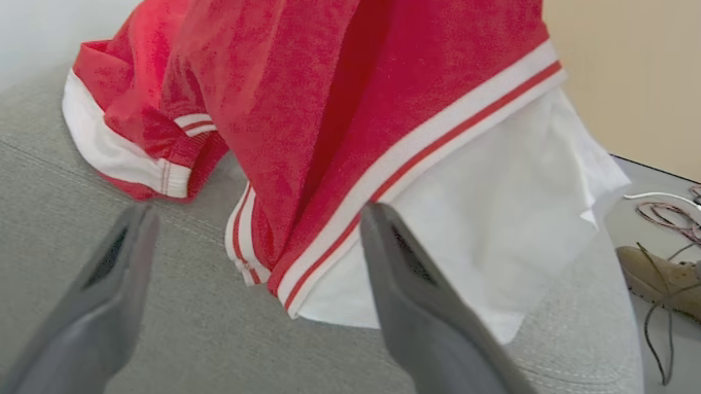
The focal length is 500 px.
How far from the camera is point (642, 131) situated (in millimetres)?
1415

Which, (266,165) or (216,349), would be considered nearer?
(266,165)

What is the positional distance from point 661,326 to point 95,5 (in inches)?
40.71

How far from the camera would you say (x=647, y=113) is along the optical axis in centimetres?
135.9

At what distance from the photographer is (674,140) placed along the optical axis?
1401mm

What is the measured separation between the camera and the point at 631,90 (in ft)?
4.34

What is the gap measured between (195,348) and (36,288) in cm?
12.9

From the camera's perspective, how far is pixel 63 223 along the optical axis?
1.043ft

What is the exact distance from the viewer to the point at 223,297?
0.30 m

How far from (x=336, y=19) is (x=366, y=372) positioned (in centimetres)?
21.5

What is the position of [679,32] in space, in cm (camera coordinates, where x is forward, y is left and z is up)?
(124.6, -72.4, 36.9)

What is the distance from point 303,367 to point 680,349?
2.816 ft

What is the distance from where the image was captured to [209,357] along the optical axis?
1.032 ft

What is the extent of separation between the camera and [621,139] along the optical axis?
1443 mm

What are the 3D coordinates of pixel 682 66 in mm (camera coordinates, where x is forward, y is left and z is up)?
(1285, -750, 301)
